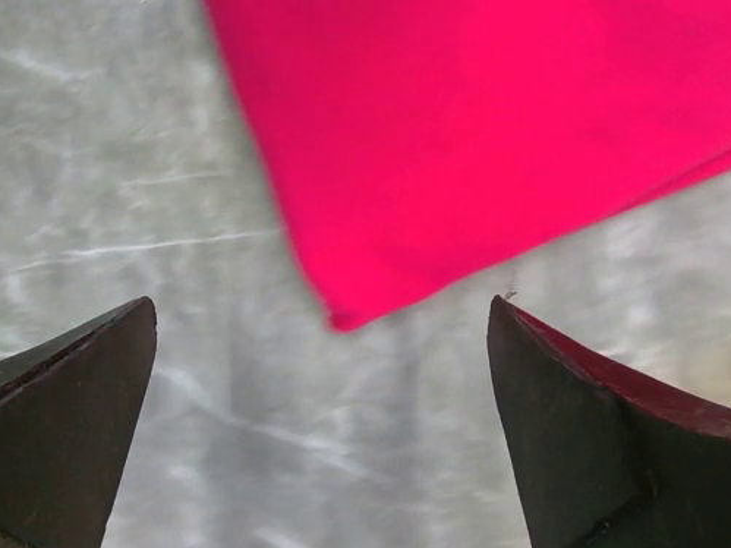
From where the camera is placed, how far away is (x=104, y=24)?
17.9cm

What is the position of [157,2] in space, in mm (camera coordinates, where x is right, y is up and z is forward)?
(-68, 88, 179)

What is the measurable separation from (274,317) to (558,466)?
5.10 inches

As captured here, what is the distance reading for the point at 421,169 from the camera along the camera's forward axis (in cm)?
19.9

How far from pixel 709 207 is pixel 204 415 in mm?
207

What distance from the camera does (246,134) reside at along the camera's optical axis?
0.635 feet

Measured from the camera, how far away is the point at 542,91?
0.644ft

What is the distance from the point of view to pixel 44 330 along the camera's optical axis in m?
0.204

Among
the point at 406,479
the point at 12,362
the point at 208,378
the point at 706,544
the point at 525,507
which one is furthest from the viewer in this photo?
the point at 406,479

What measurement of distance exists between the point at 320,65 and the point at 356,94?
0.015 meters

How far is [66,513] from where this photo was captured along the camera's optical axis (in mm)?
103

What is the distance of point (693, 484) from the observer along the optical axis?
0.213 ft

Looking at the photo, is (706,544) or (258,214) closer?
(706,544)

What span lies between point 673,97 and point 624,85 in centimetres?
1.8

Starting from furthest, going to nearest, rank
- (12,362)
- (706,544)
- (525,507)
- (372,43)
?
(372,43), (525,507), (12,362), (706,544)

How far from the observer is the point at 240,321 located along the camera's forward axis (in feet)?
0.695

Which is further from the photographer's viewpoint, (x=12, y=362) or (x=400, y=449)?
(x=400, y=449)

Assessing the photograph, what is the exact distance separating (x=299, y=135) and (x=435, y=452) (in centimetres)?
13.6

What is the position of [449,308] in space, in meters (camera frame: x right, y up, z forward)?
(0.031, -0.013, 0.220)

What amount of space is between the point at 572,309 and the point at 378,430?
8.8 centimetres

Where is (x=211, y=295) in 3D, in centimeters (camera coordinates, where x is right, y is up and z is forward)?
(-5.6, -0.8, 20.8)

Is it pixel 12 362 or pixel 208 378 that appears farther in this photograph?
pixel 208 378

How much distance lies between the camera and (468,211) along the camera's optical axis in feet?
0.674
